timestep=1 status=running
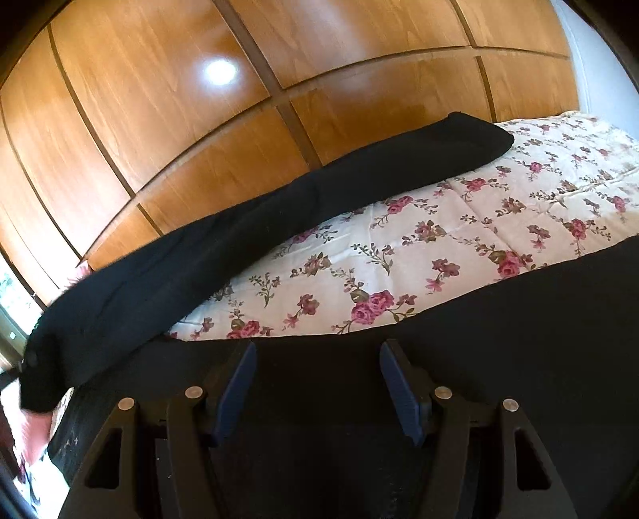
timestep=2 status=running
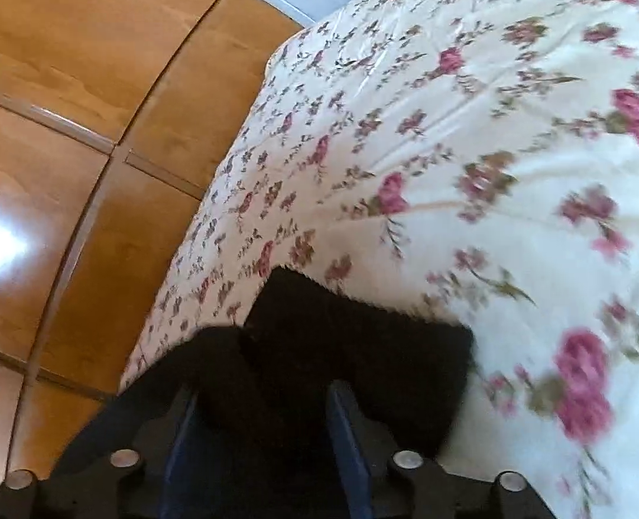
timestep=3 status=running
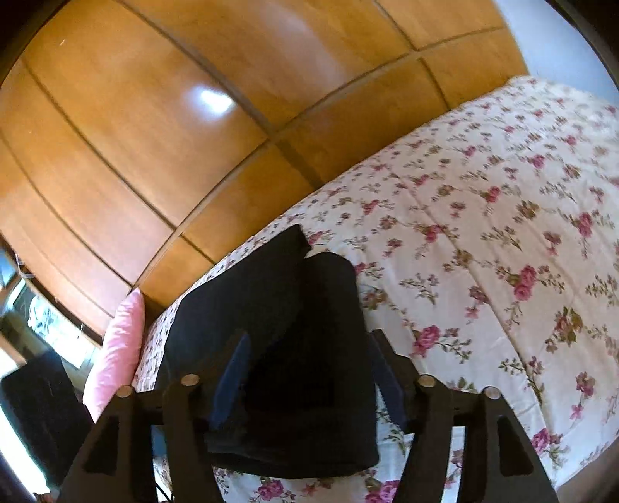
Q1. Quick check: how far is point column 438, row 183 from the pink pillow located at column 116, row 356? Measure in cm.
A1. 95.1 centimeters.

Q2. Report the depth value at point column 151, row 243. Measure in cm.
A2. 63.2 centimeters.

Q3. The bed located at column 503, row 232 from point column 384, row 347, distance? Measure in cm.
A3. 17.9 centimeters.

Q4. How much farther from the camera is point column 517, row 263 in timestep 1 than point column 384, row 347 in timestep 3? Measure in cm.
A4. 2.5 centimeters.

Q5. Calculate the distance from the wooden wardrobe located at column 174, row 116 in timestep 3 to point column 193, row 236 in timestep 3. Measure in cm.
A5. 34.1 centimeters.

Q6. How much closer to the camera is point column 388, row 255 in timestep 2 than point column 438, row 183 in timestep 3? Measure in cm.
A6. 9.8 centimeters.

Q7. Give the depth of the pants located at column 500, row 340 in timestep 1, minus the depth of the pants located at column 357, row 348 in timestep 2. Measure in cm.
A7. -5.5 centimeters.

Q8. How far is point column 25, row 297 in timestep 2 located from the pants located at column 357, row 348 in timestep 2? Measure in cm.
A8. 53.8 centimeters.

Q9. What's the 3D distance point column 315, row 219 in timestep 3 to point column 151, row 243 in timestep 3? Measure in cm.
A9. 55.2 centimeters.

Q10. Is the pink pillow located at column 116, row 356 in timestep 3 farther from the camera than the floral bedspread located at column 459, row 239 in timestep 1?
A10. Yes.

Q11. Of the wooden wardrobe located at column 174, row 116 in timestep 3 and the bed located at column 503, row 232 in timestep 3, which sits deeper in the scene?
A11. The wooden wardrobe.

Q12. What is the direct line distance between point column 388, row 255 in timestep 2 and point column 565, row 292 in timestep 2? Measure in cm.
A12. 8.7 centimeters.

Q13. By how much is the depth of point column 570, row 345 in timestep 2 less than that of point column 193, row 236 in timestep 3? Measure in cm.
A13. 53.0 centimeters.

